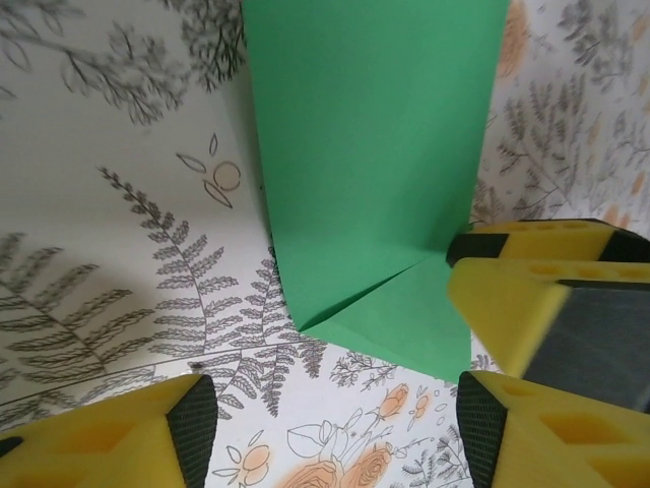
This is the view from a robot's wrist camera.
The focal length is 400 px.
Say which is nearer to the lens: point column 421, row 346 or point column 135, row 265. Out of point column 421, row 346 and point column 135, row 265, closest to the camera is point column 135, row 265.
Compute the depth of point column 541, row 187 in camera coordinates. Relative to the camera, point column 541, row 187 sits at a depth of 21.3 cm.
Depth of point column 532, row 27 from the viewer? Point column 532, row 27 has a depth from the camera of 16.3 cm.
camera to point column 341, row 456 distance pls The depth of point column 341, row 456 is 17.3 cm.
